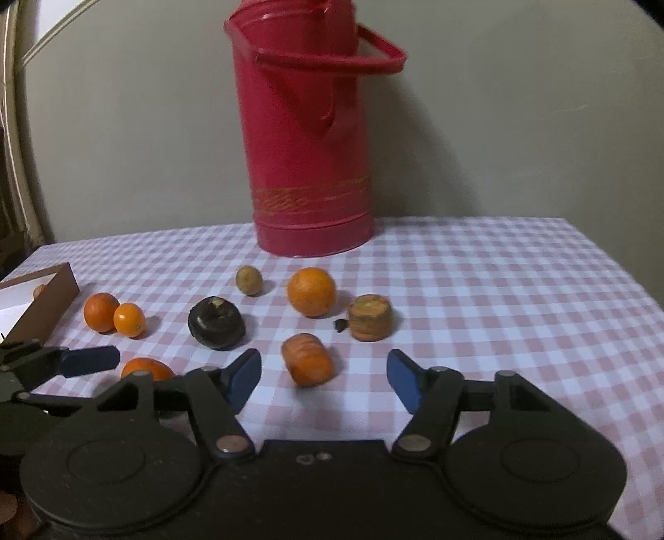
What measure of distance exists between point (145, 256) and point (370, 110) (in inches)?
15.22

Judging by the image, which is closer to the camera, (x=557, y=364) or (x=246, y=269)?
(x=557, y=364)

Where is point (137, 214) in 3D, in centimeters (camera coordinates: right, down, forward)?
(-38.0, -13.5, 52.8)

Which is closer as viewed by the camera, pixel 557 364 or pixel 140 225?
pixel 557 364

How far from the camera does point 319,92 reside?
254 millimetres

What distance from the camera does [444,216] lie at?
1.476 feet

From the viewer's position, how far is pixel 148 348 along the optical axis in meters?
0.227

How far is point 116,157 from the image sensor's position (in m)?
0.467

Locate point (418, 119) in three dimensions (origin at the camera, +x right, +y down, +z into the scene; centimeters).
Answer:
(12.9, -23.1, 38.2)

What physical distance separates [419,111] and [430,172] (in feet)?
0.307

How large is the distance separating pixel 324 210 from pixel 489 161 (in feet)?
0.914

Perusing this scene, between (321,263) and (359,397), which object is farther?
(321,263)

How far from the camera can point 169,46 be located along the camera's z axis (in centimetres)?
35.3

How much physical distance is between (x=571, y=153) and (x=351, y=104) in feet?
1.282

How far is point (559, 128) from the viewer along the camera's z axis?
338mm

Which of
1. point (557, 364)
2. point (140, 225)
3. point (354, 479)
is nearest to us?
point (354, 479)

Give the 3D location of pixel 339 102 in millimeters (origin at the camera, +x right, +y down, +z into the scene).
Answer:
(11, -159, 242)

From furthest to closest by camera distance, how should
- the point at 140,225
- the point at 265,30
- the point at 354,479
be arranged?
the point at 140,225
the point at 265,30
the point at 354,479

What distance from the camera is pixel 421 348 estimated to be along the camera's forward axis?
20.9cm

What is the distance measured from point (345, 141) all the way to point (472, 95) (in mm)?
233

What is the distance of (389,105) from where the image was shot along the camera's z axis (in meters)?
0.379

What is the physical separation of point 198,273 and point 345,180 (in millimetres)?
193

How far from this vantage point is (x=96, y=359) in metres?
0.166
